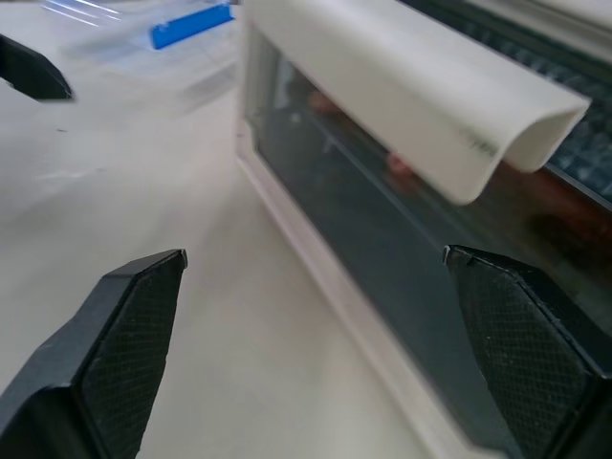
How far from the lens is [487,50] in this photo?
98 millimetres

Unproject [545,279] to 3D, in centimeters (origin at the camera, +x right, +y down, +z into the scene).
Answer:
(4.7, 1.0, 7.2)

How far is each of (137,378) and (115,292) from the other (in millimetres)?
17

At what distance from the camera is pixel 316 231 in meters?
0.222

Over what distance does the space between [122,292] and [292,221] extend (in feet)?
0.549

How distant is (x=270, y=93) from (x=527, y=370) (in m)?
0.216

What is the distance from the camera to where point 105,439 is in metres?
0.060

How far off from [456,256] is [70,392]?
0.087 metres

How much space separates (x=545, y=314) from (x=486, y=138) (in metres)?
0.039

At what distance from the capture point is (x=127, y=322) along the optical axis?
0.067 m

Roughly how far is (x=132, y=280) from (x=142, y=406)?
24mm

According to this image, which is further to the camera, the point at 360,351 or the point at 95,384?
the point at 360,351

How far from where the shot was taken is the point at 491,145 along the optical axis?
82 mm

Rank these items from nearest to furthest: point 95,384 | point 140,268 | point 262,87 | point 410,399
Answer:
point 95,384 < point 140,268 < point 410,399 < point 262,87

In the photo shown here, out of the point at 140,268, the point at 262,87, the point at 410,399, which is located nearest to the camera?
the point at 140,268

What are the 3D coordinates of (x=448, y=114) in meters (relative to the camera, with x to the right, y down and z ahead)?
(0.035, -0.027, 0.089)

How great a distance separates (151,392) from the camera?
7.6cm

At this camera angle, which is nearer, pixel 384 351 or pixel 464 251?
pixel 464 251

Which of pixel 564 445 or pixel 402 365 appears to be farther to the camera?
pixel 402 365

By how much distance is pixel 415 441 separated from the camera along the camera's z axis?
7.27 inches

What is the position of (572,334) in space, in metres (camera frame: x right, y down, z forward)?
(0.043, 0.017, 0.060)

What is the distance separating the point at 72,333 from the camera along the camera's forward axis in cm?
6.1

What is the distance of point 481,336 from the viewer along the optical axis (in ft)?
0.272
